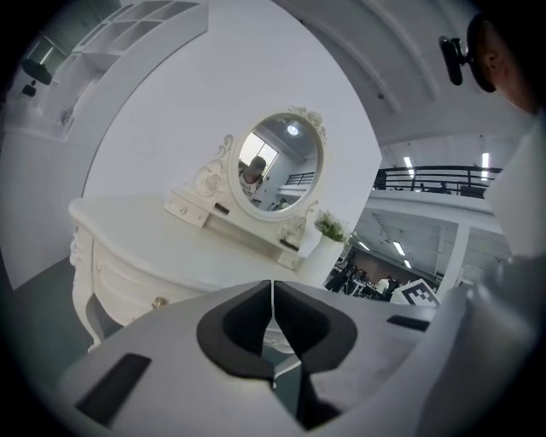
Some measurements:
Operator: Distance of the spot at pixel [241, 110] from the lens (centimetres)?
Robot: 52.1 centimetres.
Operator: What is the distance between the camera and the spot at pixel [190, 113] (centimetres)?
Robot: 44.5 centimetres.
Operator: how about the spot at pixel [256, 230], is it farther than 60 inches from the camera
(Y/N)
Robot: N.
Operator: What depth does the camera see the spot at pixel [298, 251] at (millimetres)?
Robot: 802 millimetres.
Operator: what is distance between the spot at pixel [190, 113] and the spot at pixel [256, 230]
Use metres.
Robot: 0.681 metres.
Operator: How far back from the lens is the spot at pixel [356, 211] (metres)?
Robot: 0.963 metres.
